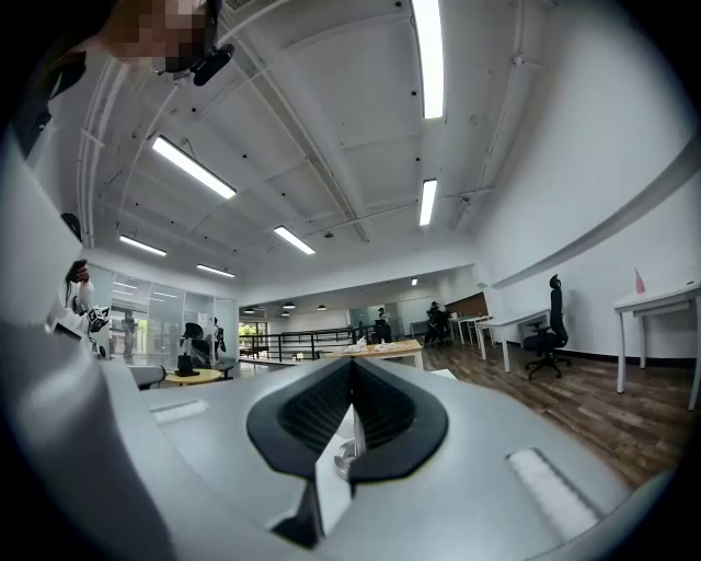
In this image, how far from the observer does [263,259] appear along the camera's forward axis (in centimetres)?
545.7

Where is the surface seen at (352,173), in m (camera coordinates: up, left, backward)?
(1.711, 0.076, -2.493)

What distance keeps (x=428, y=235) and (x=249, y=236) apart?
192.89 inches

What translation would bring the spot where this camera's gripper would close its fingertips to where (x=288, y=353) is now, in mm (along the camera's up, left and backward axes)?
(-2393, 2131, -4551)

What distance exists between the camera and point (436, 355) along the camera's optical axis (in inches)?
145.27

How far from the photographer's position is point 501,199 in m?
2.23

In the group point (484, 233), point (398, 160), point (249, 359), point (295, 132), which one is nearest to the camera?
point (295, 132)

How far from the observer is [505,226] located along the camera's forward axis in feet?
7.66

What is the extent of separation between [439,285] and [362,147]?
4.48 metres

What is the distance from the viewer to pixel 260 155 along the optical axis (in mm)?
1955

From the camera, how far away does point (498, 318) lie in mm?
3138

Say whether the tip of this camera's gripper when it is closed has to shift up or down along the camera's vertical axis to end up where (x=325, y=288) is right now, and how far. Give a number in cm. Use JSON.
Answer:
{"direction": "down", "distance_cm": 32.6}

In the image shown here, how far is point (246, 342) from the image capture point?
469.4 centimetres

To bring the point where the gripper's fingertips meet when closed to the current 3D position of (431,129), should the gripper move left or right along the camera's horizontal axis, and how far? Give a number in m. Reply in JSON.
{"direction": "right", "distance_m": 1.028}

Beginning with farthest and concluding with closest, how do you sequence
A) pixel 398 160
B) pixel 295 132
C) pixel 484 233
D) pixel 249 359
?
pixel 249 359 > pixel 484 233 > pixel 398 160 > pixel 295 132

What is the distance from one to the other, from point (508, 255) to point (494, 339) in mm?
2155

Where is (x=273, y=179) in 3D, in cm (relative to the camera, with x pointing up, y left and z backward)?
(169.1, 145.9, -245.0)

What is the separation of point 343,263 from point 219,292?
444.9cm

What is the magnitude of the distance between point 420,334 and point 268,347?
4850 mm

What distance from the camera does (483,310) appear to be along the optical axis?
370.7cm

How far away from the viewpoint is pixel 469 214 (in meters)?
3.25

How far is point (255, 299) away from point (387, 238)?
16.255 feet

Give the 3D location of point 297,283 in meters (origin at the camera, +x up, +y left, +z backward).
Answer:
(-0.239, 1.863, -4.979)

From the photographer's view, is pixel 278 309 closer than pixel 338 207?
No

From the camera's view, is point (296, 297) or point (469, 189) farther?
point (296, 297)

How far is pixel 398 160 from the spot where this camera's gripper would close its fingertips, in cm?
295.2

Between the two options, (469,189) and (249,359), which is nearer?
(469,189)
